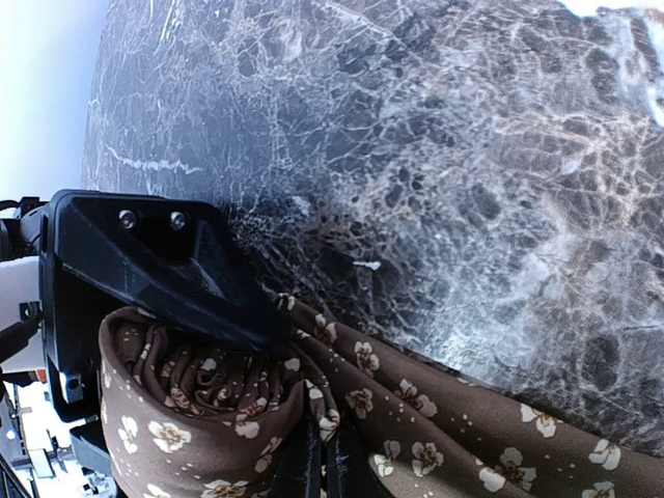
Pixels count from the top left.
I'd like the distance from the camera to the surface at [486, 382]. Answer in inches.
2.7 inches, roughly.

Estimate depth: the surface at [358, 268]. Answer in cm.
9.1 centimeters from the camera.

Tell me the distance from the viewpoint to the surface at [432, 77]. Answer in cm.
It's 7.1 centimeters away.

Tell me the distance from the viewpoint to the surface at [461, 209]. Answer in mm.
The surface at [461, 209] sits about 70 millimeters away.

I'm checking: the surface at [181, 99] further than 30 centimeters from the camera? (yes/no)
No.

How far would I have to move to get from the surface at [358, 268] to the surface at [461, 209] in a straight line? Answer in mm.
About 32 millimeters apart.

